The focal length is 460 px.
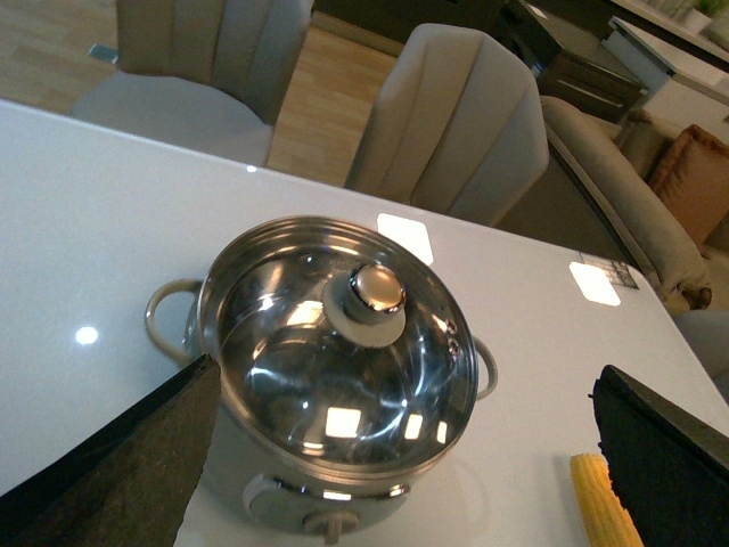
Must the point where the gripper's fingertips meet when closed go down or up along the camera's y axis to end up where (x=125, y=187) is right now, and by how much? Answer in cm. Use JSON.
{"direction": "up", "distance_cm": 14.1}

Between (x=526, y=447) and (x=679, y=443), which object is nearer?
(x=679, y=443)

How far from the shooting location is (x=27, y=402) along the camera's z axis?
37.6 centimetres

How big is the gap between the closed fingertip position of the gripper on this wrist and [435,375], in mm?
299

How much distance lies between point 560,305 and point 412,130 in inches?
23.99

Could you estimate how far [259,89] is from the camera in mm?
1328

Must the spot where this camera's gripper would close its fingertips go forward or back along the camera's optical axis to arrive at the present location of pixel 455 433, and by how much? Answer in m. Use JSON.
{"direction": "forward", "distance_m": 0.253}

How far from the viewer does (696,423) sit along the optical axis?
0.080 meters

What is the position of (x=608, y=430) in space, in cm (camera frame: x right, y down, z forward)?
(5.1, 3.1, 9.5)

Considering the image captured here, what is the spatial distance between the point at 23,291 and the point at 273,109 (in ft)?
3.403

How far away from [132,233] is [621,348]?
76.8 centimetres

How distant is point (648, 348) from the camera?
797 mm

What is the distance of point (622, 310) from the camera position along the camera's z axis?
0.846 metres

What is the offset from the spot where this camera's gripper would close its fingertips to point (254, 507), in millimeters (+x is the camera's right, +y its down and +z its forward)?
(-87, 143, 224)

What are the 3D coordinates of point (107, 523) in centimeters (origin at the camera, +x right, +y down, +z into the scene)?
(-3.7, 3.5, 6.5)

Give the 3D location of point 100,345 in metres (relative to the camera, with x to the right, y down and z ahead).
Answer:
(-0.254, 0.063, 0.436)

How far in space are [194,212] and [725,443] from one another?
60.9cm

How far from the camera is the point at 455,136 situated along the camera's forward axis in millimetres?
1199

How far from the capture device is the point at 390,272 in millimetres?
353

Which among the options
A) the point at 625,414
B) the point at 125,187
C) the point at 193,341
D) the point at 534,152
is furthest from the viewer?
the point at 534,152

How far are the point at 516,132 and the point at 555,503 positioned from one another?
0.891 meters

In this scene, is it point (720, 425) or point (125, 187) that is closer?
point (125, 187)

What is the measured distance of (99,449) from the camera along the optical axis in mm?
70

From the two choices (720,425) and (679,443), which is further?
(720,425)

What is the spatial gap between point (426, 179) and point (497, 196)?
20.9 cm

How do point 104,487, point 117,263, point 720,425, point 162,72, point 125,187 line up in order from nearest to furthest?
point 104,487 < point 117,263 < point 125,187 < point 720,425 < point 162,72

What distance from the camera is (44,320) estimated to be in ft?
1.415
